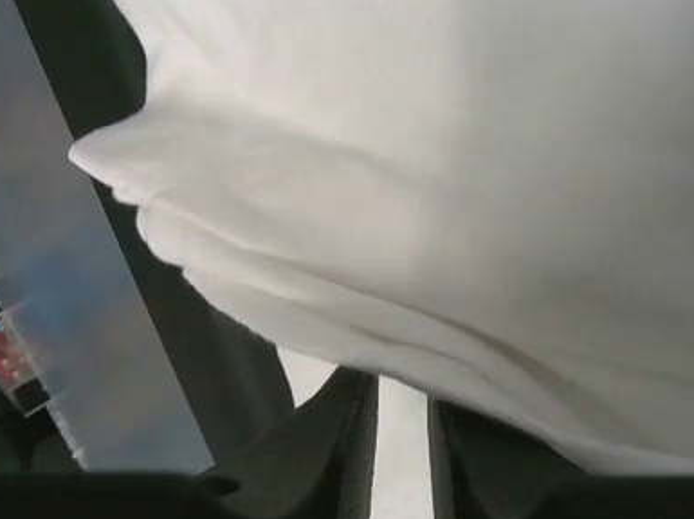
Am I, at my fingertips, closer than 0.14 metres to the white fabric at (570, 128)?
yes
